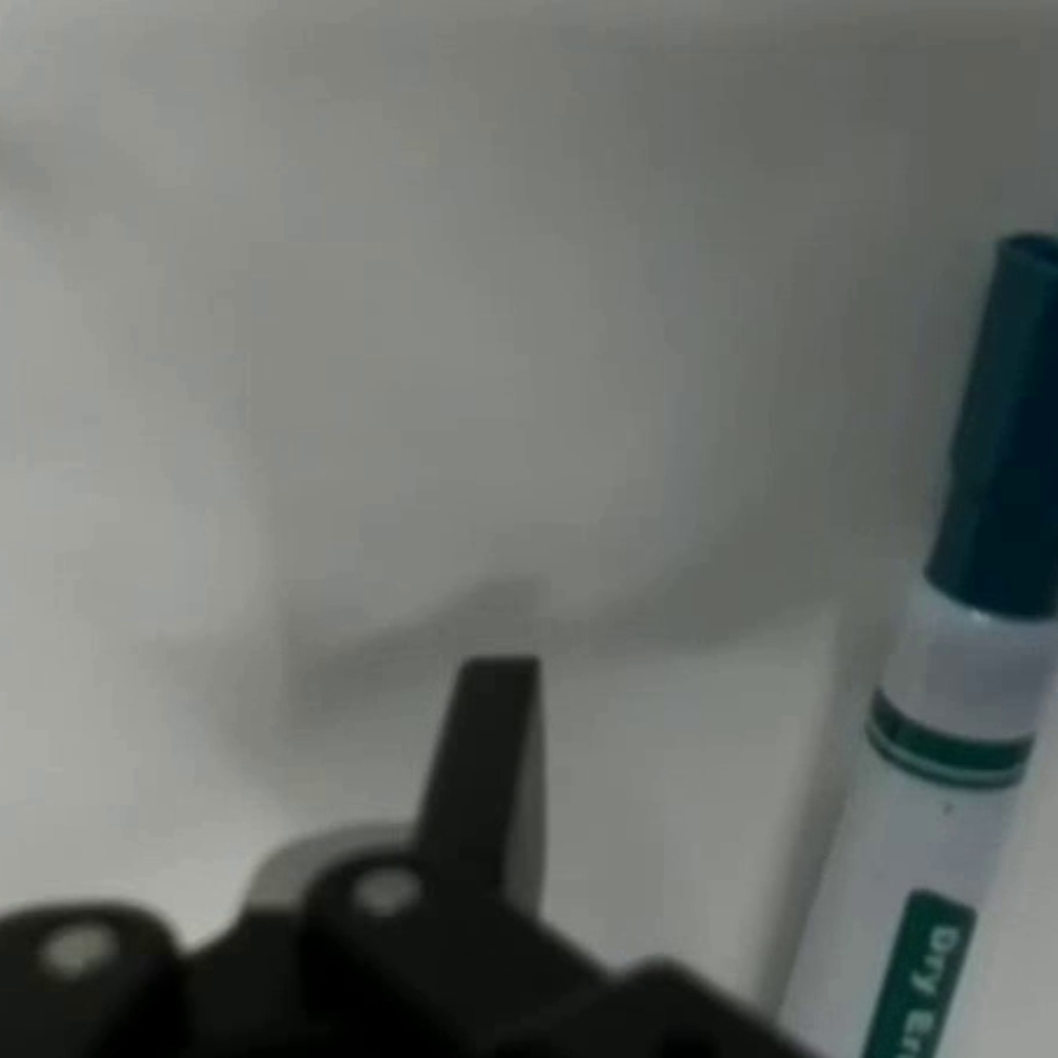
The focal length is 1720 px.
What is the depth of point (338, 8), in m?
0.166
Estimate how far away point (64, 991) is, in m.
0.102
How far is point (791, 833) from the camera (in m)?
0.194
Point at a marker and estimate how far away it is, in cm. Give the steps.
Location: (955, 709)
Edges: (890, 645), (1049, 695)
Size in the image = √((1049 - 890)² + (695 - 645)²) = 167 px
Physical size ≈ 1.7 cm
Depth = focal length · physical size / size in the image = 1720 · 1.7 / 167 = 17.5 cm
